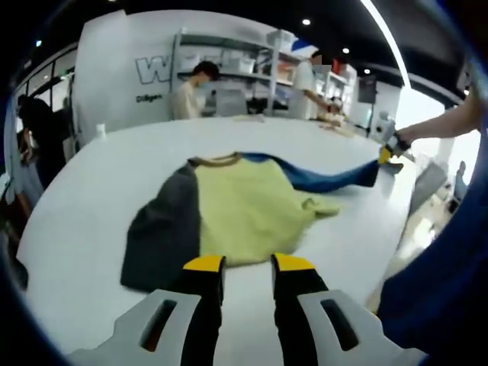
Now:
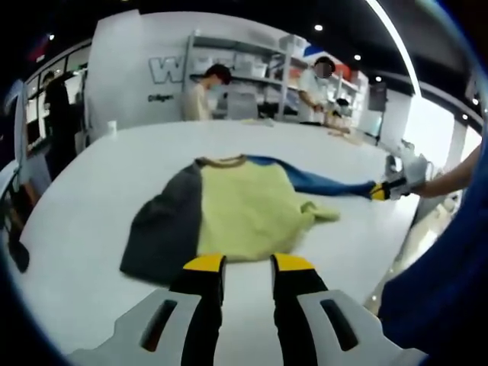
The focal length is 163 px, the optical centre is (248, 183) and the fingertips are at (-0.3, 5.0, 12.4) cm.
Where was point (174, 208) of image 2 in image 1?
[172, 212]
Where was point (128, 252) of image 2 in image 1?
[127, 263]
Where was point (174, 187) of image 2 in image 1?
[170, 191]
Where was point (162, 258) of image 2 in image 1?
[162, 267]
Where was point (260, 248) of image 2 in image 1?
[263, 248]
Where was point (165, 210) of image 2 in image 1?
[162, 216]
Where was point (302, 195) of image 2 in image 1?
[300, 192]
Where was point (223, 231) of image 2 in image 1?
[223, 233]
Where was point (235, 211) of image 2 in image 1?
[234, 212]
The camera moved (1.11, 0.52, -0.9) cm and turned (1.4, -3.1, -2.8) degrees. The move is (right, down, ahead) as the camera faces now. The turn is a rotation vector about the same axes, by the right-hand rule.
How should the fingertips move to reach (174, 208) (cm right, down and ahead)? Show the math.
Match in image 1: (172, 212)
Lens distortion: small
With the camera's turn undone = (172, 212) rotated by (-1.4, 3.1, 2.8) degrees = (181, 212)
Shift in x = 181 - 174 = 7 px, too small to triangulate
Depth by eye ≈ 24.6 cm
Right of the camera ≈ -12.0 cm
Down from the camera ≈ 4.1 cm
Offset = (right, down, depth) - fingertips = (-12.0, 4.1, 24.6) - (-0.3, 5.0, 12.4) = (-11.7, -0.9, 12.2) cm
Between the fingers? no
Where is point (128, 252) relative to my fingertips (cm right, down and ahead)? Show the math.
Match in image 1: (127, 263)
Lens distortion: too large to triangulate
Depth by eye ≈ 16.8 cm
Right of the camera ≈ -16.9 cm
Down from the camera ≈ 9.7 cm
Offset = (right, down, depth) - fingertips = (-16.9, 9.7, 16.8) - (-0.3, 5.0, 12.4) = (-16.6, 4.7, 4.4) cm
Between the fingers? no
